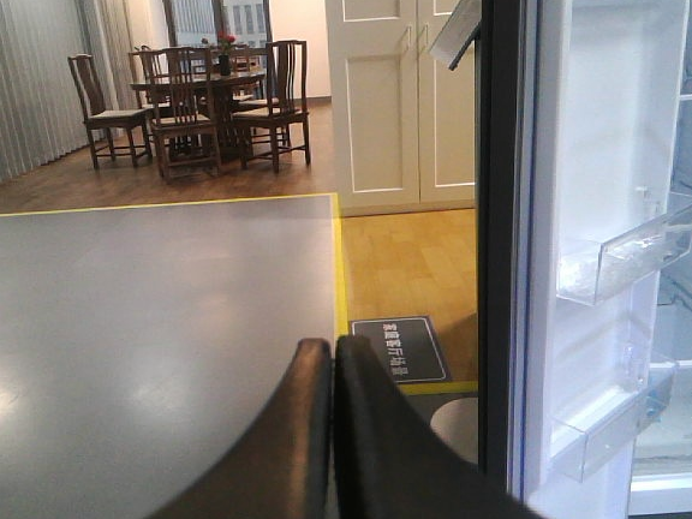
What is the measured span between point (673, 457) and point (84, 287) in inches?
95.99

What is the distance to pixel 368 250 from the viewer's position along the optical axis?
119.48 inches

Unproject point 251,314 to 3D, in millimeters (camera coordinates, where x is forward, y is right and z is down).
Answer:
(2377, -378, 219)

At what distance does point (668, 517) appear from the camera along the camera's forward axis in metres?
1.315

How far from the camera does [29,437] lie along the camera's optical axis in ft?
5.650

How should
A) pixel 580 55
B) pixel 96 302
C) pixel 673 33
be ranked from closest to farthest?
pixel 580 55 → pixel 673 33 → pixel 96 302

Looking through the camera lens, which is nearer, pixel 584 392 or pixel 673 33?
pixel 673 33

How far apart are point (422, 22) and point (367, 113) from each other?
0.593 metres

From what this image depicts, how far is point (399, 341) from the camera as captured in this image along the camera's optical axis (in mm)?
2105

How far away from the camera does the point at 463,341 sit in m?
2.111

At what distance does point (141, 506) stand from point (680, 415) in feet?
4.009

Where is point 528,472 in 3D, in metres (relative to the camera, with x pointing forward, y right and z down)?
(0.882, 0.262, 0.307)

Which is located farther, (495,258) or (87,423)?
(87,423)

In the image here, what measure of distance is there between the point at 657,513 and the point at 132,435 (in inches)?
52.08

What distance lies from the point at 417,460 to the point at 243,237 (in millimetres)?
3290

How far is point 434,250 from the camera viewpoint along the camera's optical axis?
2.978 m

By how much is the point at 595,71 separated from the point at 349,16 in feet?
9.297

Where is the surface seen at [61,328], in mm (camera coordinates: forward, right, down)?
(2380, -1139, 277)

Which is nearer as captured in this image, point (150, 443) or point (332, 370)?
point (332, 370)

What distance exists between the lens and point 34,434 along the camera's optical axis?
1.734 metres

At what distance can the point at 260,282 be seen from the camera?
266.8 centimetres

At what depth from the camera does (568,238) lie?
30.62 inches

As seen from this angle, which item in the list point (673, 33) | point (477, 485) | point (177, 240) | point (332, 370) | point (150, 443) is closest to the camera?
point (477, 485)
